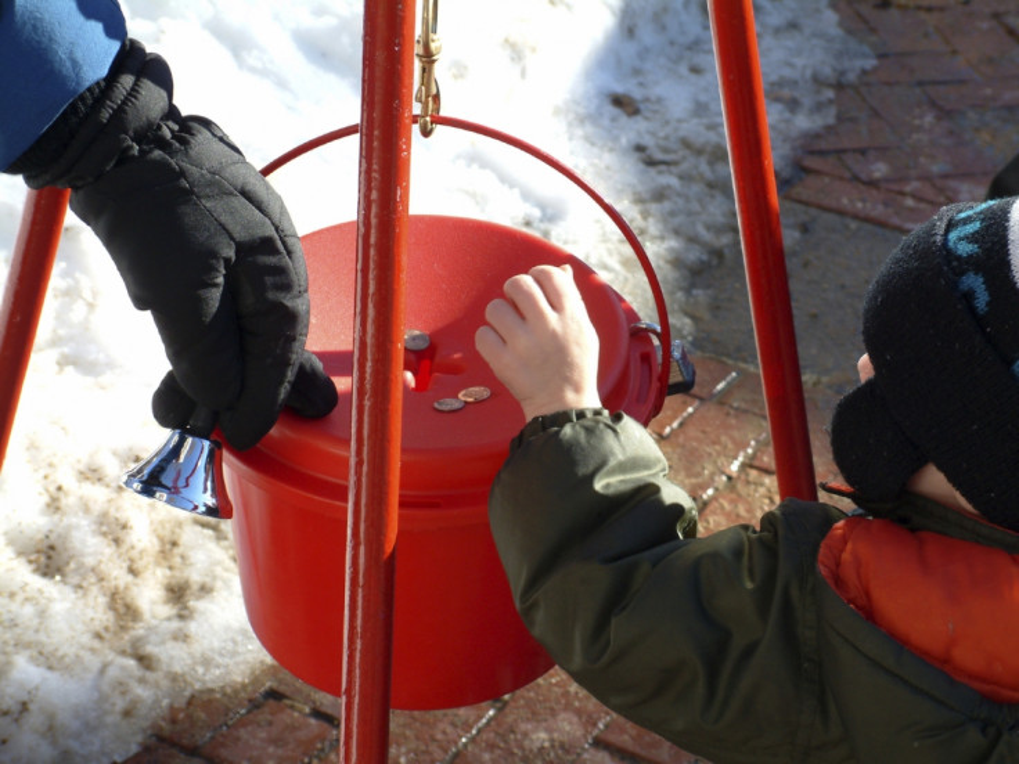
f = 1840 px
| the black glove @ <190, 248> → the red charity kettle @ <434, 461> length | 0.199 meters. |
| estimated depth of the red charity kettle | 1.103 meters. |
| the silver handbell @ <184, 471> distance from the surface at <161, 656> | 0.333 meters. |
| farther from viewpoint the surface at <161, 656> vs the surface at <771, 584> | The surface at <161, 656>. |
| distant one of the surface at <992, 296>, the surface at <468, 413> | The surface at <468, 413>. |
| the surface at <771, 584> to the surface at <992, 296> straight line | 0.199 meters. |
